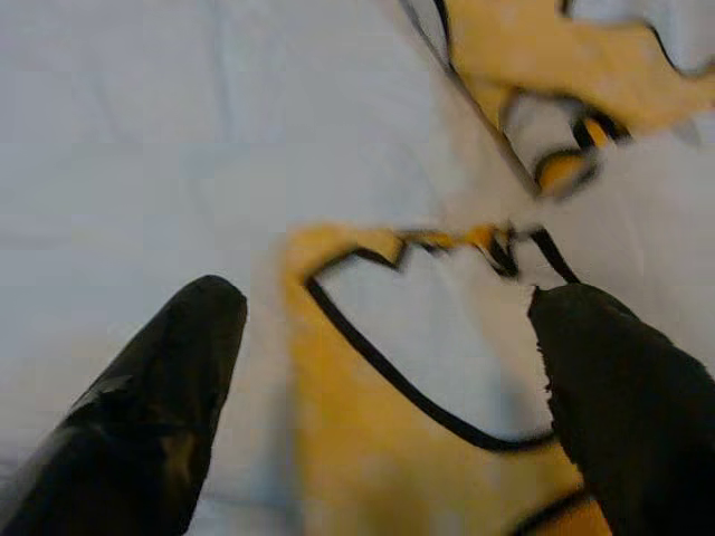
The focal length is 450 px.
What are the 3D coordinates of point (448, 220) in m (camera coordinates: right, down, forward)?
(0.043, -0.021, 0.210)

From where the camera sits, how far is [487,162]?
234 mm

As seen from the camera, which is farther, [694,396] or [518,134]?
[518,134]

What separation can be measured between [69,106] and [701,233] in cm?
26.3

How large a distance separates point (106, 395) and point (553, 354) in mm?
80

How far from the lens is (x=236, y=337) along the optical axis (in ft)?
0.310

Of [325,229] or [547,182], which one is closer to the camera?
[325,229]

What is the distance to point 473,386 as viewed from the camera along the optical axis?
15.3cm

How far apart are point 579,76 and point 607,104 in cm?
2.0

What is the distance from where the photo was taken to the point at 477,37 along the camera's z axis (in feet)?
0.784

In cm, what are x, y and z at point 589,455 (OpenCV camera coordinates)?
(3.9, 3.2, 7.6)

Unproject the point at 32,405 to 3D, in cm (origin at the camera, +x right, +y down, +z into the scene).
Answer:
(-11.1, 4.8, 15.6)

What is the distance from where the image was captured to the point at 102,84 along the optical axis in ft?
0.747

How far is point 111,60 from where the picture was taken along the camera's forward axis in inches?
9.29

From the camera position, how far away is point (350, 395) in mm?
146

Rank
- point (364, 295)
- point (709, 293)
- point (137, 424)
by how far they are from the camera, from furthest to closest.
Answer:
1. point (364, 295)
2. point (709, 293)
3. point (137, 424)

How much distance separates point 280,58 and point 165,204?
0.114 m

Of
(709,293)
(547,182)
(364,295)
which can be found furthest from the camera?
(547,182)

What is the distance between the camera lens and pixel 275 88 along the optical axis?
0.242 meters

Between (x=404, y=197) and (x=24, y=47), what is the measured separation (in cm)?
20.9

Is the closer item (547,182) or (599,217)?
(599,217)

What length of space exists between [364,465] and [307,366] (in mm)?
35

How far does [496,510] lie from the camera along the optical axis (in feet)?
0.442
